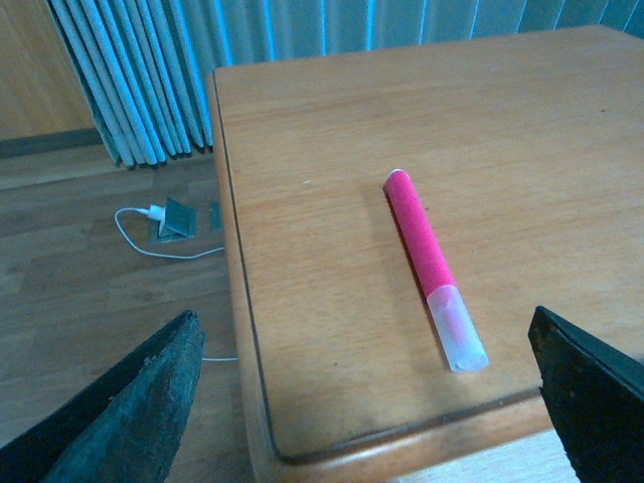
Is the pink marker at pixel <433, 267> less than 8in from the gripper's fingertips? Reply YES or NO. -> YES
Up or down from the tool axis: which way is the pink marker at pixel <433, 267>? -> down
